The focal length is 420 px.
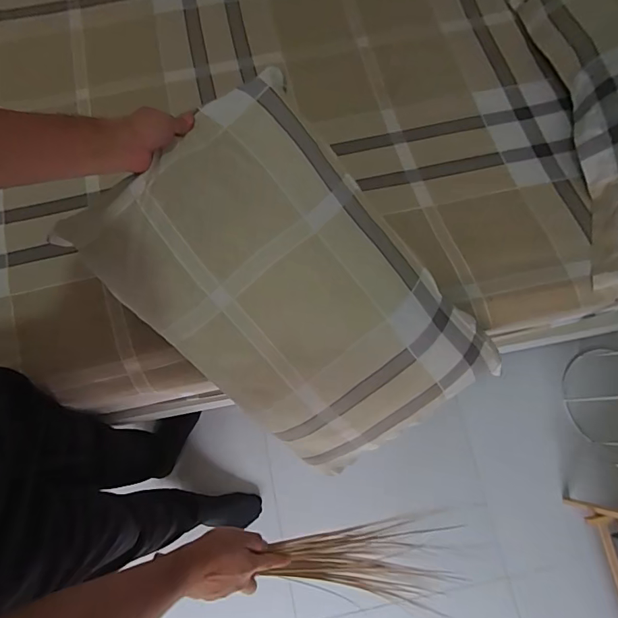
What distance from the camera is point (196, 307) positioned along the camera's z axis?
607 mm

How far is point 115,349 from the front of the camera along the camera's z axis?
0.74 meters

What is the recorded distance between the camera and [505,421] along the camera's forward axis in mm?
1334

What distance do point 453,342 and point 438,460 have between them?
2.516 feet

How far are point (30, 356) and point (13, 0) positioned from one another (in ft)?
2.77

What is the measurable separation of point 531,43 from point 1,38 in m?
1.17

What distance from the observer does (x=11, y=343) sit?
737mm

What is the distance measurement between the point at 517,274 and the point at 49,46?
111.2 centimetres

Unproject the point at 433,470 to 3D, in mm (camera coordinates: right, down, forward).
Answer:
(379, 492, 1273)

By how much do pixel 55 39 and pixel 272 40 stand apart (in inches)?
19.44

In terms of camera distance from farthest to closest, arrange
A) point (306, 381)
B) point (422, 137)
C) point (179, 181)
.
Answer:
1. point (422, 137)
2. point (306, 381)
3. point (179, 181)

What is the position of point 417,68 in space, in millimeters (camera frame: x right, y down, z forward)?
(233, -518, 901)

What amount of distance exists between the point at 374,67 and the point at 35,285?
0.81 m

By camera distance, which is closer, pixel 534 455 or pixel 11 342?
pixel 11 342

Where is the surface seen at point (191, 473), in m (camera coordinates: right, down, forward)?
(-0.349, 0.489, 1.239)

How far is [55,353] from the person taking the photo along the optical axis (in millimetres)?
740

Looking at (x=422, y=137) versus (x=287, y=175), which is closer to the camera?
(x=287, y=175)

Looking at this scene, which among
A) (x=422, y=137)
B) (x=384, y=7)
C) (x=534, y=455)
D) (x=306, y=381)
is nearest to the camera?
(x=306, y=381)

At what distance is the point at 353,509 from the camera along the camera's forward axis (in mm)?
1167

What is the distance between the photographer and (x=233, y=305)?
610 mm

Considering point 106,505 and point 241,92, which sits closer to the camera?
point 241,92

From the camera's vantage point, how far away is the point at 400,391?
684mm

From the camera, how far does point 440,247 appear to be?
2.578ft
